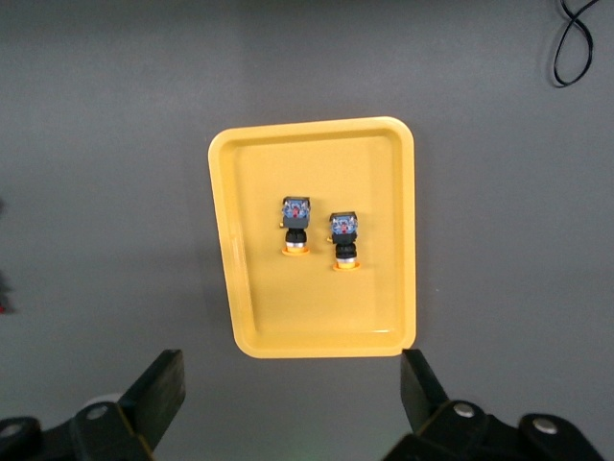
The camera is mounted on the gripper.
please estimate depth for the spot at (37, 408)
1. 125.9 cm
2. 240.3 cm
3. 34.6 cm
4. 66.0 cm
4. 66.0 cm

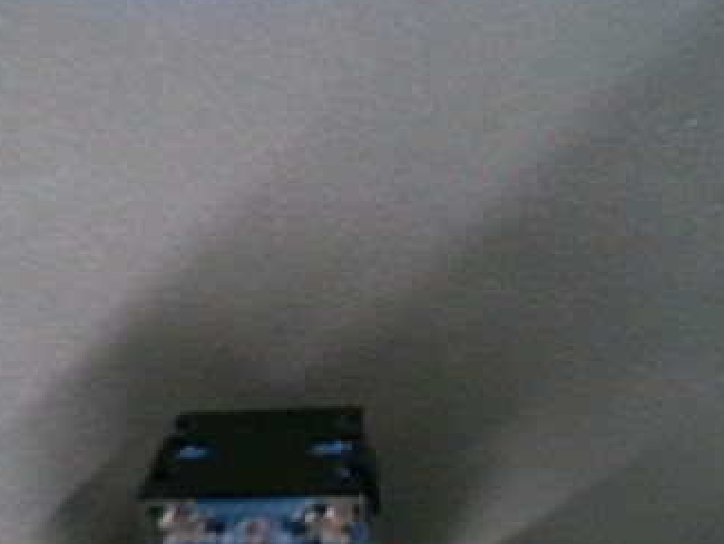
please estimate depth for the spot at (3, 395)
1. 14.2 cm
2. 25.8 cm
1. 14.2 cm

